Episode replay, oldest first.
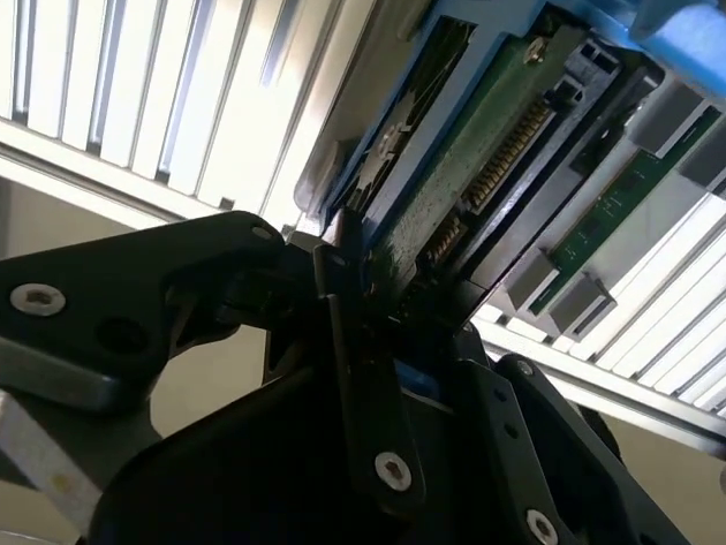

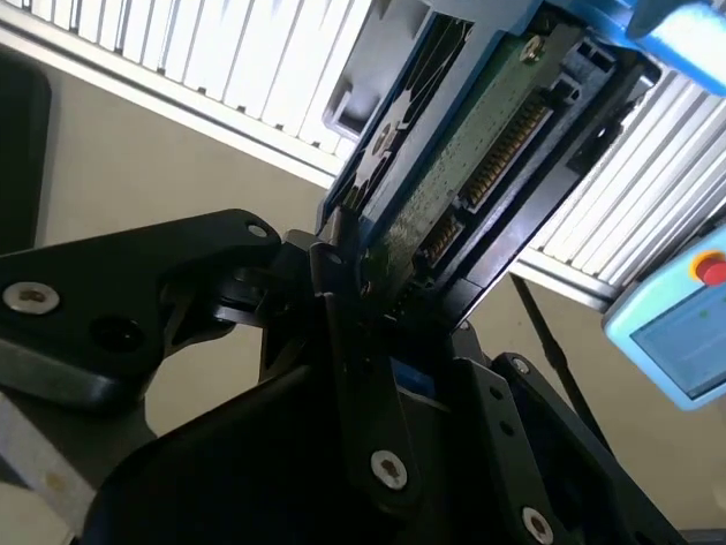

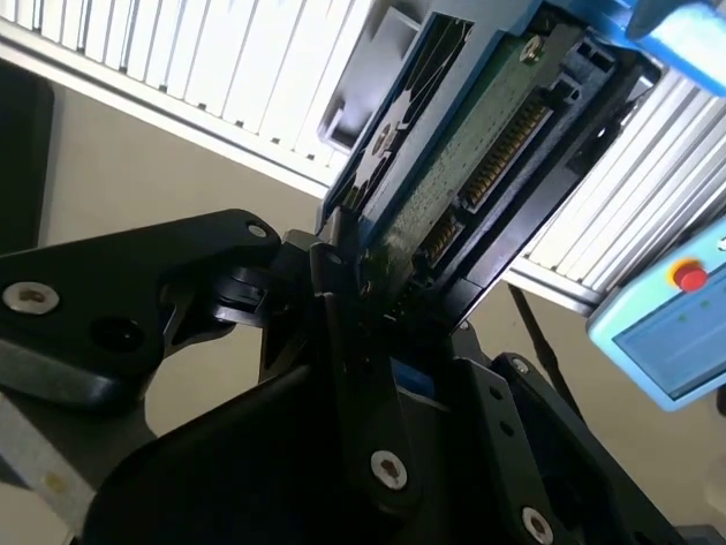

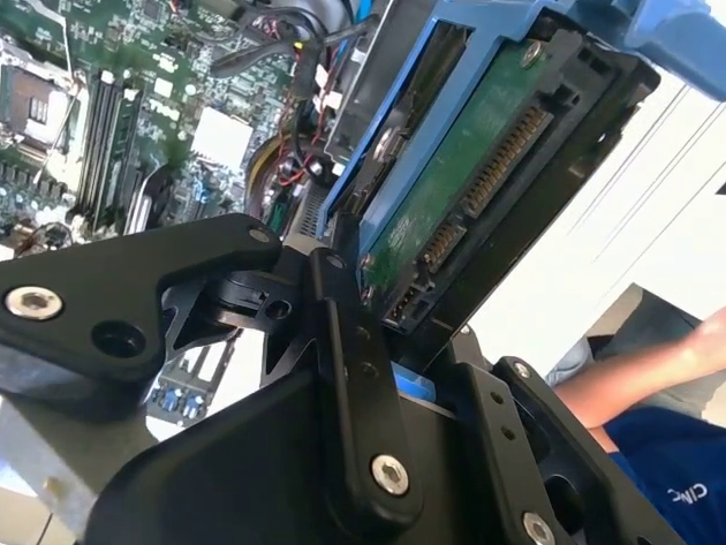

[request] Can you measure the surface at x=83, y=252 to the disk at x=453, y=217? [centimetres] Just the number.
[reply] 7.3
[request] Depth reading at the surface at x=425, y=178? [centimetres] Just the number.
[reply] 11.7
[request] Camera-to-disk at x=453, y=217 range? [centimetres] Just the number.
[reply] 10.2
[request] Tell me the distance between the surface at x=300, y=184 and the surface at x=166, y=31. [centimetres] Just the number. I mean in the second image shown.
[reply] 90.7
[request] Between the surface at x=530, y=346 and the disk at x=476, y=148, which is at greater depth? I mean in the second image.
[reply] surface at x=530, y=346
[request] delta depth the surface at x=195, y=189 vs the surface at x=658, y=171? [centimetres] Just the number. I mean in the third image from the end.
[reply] 89.4
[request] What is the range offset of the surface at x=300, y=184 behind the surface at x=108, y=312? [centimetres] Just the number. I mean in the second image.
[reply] 125.3
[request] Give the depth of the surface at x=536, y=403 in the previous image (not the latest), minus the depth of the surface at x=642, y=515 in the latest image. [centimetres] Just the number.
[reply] 2.2
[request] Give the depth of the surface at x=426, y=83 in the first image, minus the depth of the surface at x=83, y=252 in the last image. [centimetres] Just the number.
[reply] 6.9
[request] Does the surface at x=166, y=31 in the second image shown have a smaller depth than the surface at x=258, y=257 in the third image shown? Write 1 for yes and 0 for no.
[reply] 0
